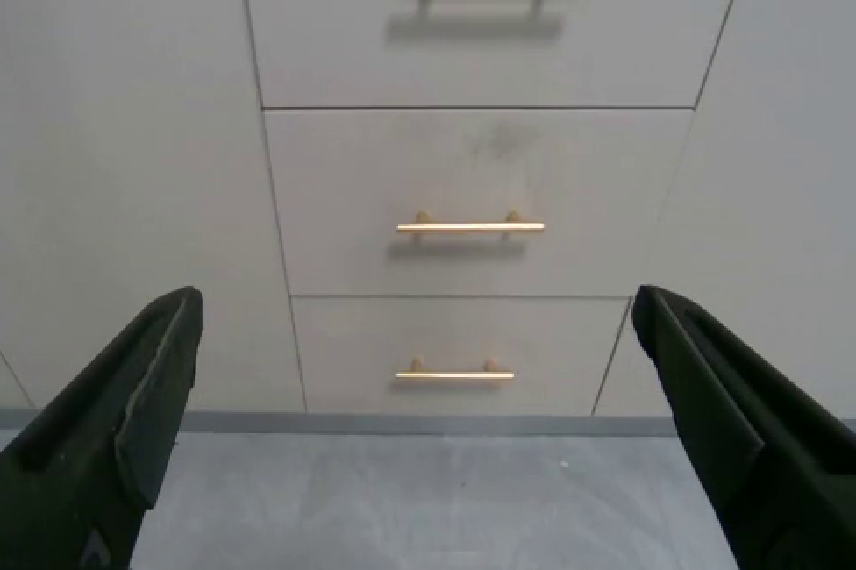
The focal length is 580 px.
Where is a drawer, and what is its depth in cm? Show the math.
Pixel: (570, 167)
Edges: (278, 203), (662, 203)
Span in the image = 662 − 278 = 384 px
True span ≈ 40.8 cm
Depth = focal length × true span / span in the image = 580 × 40.8 / 384 = 61.6 cm
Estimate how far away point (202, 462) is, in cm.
81.1
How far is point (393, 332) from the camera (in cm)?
74.0
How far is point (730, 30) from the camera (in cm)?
48.9
